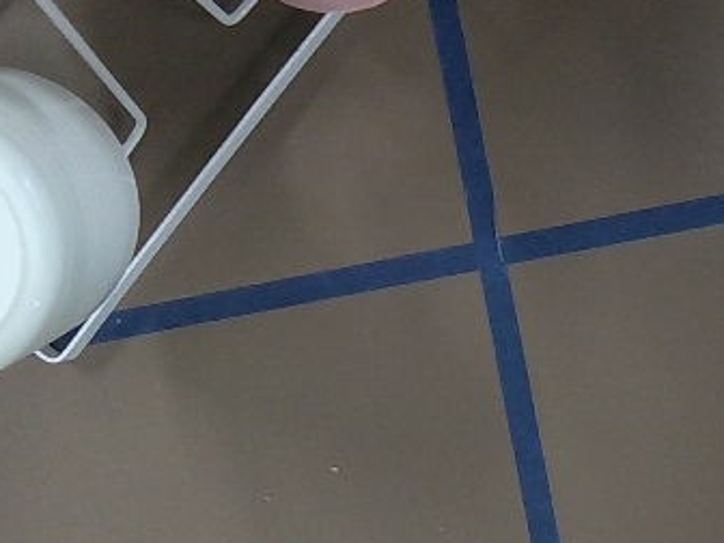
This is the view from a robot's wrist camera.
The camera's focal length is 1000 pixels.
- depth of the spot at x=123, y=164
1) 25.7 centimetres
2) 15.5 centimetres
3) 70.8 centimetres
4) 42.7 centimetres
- 1)
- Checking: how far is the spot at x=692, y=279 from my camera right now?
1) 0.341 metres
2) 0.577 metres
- 1)
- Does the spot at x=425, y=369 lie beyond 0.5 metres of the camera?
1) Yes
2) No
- 2)
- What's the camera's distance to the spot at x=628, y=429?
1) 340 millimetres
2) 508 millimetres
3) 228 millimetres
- 1)
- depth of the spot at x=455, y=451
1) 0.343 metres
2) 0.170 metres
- 1)
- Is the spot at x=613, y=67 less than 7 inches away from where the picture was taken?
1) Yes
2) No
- 2)
